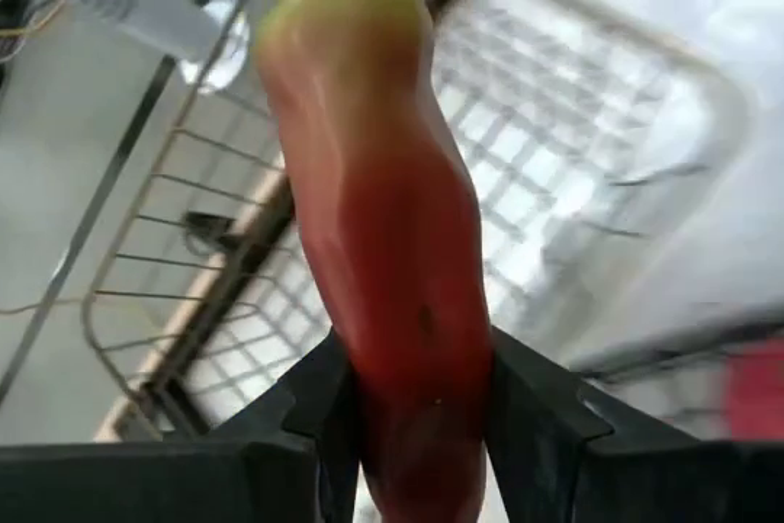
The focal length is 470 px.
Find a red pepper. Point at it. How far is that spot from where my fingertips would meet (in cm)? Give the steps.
Where the fingertips would meet: pixel (420, 348), depth ~ 11.0 cm
Red pepper: pixel (386, 276), depth ~ 7.7 cm
Forward = object depth - fingertip depth = 7.7 - 11.0 = -3.3 cm
Right of the fingertips ~ -0.8 cm
Down from the fingertips ~ -1.7 cm
Straight-line distance = sqrt(forward**2 + right**2 + down**2) = sqrt((-3.3)**2 + (-0.8)**2 + (-1.7)**2) = 3.8 cm
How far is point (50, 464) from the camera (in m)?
0.034
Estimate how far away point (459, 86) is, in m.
0.300
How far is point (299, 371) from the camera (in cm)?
7.9
